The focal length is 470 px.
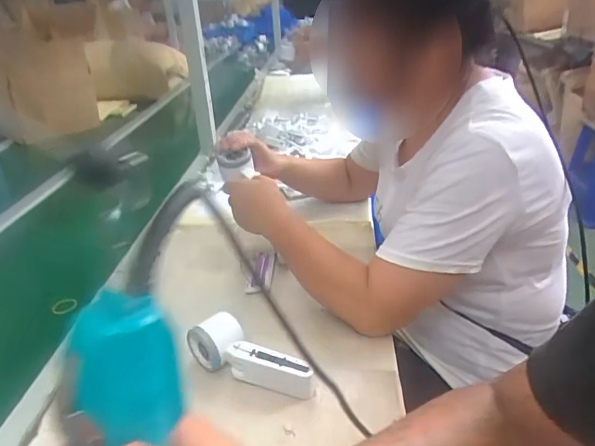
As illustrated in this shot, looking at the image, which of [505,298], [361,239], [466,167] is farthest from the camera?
[361,239]

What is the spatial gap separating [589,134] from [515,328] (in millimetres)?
2048

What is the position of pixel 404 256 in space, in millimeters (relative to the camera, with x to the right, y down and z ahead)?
(134, 42, 587)

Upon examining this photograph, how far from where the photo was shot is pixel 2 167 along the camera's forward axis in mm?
1519

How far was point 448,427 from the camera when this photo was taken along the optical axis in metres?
0.354

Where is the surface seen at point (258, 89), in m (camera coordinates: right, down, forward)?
(-0.179, -0.613, 2.148)

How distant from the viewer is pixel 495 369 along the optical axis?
2.350 ft

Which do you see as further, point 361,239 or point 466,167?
point 361,239

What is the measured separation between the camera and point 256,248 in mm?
778

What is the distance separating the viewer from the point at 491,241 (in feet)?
1.931

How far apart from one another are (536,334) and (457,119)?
0.362 metres

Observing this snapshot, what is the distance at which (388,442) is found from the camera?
1.093ft

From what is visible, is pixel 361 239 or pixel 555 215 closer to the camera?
pixel 555 215

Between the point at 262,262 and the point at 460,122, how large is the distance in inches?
14.85

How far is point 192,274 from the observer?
0.753 m

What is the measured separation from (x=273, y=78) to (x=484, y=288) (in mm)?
1848

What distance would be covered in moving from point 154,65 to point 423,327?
5.381 feet

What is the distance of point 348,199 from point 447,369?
430 mm

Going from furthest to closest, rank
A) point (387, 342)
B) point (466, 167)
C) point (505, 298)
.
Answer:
point (505, 298)
point (387, 342)
point (466, 167)

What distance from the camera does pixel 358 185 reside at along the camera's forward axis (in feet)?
3.354

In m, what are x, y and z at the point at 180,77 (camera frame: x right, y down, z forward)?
(-0.537, -0.669, 2.143)

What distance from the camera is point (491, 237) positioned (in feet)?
1.912
